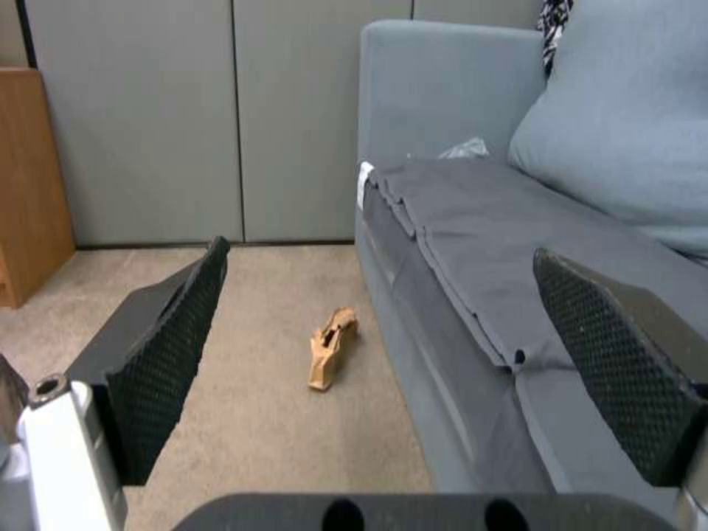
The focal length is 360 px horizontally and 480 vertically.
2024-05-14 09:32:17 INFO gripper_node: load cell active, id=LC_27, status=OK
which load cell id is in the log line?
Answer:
LC_27
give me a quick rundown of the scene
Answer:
Gripper view of a light blue-grey sofa with a darker grey cover on the seat and a large cushion. A crumpled brown item lies on the beige carpet beside it. Behind are plain grey panels, with a wooden furniture piece at the left edge.
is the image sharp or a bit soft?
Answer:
A bit soft, low-res look
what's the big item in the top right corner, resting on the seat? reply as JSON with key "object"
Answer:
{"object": "light blue-grey cushion"}
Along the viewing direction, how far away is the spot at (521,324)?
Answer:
about 35.5 cm
